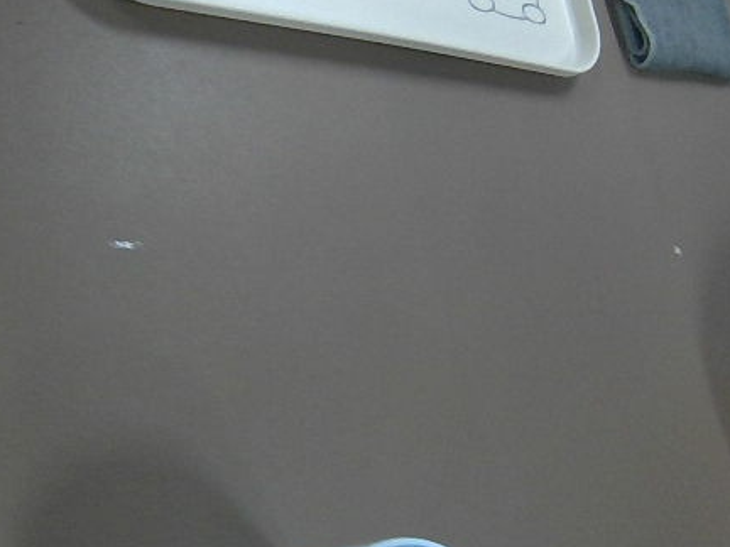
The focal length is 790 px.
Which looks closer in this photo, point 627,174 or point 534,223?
point 534,223

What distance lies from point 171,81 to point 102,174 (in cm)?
5.2

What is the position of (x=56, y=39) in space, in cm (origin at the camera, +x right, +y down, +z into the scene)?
(-11.4, -8.7, 28.6)

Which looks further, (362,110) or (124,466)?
(362,110)

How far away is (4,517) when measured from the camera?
0.23m

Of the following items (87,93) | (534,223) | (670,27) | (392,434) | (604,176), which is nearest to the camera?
(87,93)

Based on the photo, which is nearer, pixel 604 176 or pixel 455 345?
pixel 455 345

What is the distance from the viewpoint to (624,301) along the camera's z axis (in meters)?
0.43

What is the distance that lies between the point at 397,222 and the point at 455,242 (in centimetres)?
3.3

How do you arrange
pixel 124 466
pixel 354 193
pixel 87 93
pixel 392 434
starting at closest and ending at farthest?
pixel 124 466 → pixel 87 93 → pixel 392 434 → pixel 354 193

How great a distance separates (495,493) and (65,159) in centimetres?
22.5

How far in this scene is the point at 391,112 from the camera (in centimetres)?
37.2

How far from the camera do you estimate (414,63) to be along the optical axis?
0.39 meters

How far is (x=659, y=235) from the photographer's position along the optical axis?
0.46 metres

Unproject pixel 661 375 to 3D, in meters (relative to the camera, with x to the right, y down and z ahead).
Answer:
(0.158, 0.055, 0.431)

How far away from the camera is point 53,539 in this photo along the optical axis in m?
0.24

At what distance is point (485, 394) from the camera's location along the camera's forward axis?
0.36 metres

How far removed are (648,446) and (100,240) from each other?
0.29 meters

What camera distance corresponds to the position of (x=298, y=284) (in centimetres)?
31.7

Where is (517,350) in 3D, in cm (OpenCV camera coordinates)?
(7.2, 3.6, 37.6)

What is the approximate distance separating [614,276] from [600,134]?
8.5cm

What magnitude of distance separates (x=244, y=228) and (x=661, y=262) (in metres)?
0.26

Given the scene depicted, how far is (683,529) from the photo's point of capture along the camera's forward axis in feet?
1.33
